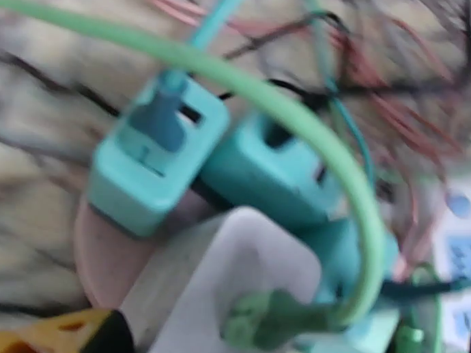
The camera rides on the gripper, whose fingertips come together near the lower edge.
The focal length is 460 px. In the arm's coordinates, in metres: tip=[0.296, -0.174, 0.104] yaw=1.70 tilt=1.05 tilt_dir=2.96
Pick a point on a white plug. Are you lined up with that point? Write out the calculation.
White plug: pixel (226, 311)
Where the gripper would land if it went straight down: (280, 324)
Gap right in the image ~ -0.008 m
Gap up in the image ~ 0.004 m
Image right, in the arm's axes = (cos(yaw), sin(yaw)) = (cos(1.70), sin(1.70)) = (-0.129, 0.992)
Image up, in the arm's axes = (-sin(yaw), cos(yaw)) = (-0.992, -0.129)
Move = gap right * image right + gap up * image up = -0.008 * (-0.129, 0.992) + 0.004 * (-0.992, -0.129) = (-0.003, -0.008) m
Goal = tip + move = (0.296, -0.174) + (-0.003, -0.008) = (0.293, -0.182) m
Length of the move = sqrt((-0.003)**2 + (-0.008)**2) = 0.009 m
Lined up (within 0.02 m)? 0.009 < 0.02, so yes
